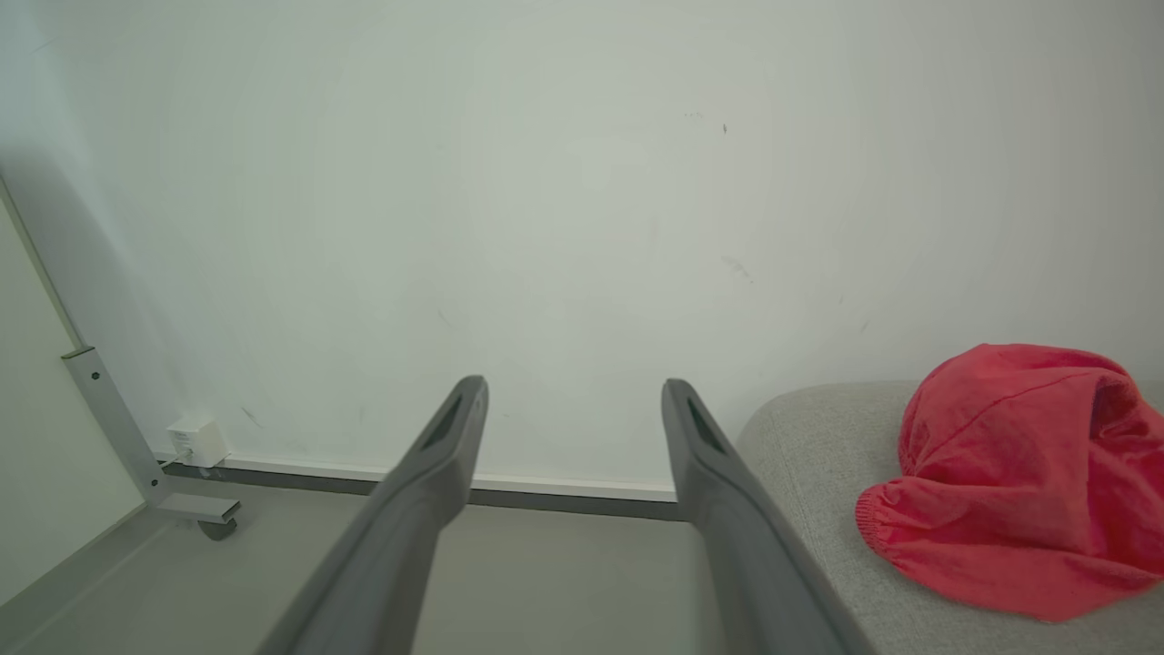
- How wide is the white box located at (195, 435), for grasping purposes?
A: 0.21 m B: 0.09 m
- B
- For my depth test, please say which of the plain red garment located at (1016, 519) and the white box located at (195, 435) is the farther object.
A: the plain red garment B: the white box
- B
